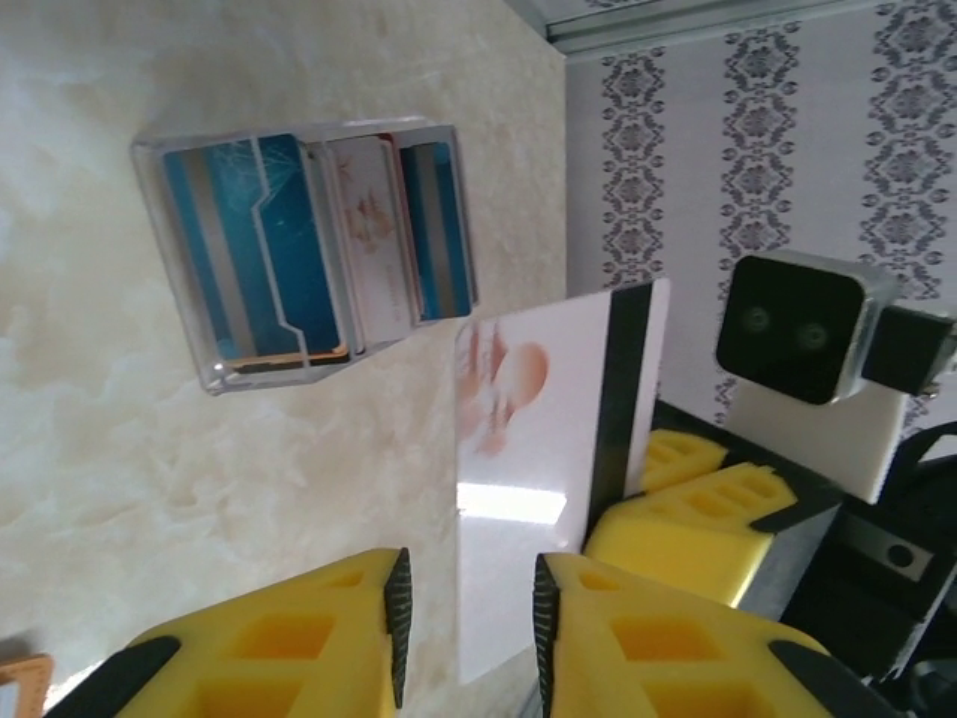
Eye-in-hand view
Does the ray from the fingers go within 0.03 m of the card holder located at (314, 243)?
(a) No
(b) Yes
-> (a) No
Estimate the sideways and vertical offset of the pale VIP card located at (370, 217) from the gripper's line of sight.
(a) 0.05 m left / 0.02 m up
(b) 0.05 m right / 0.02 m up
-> (a) 0.05 m left / 0.02 m up
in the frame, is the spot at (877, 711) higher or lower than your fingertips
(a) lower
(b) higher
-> (a) lower
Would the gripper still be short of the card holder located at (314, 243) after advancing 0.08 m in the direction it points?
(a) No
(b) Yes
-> (b) Yes
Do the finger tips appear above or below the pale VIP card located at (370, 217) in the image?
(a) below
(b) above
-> (a) below
